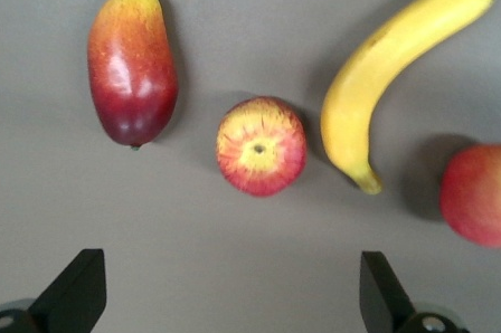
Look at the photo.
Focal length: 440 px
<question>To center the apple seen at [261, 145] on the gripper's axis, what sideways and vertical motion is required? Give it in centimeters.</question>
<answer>1.1 cm to the right, 2.4 cm up</answer>
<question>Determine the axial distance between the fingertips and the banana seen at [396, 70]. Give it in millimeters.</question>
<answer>169 mm</answer>
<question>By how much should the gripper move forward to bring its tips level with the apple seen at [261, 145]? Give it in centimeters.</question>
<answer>15.2 cm</answer>
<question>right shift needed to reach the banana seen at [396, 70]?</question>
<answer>yes</answer>
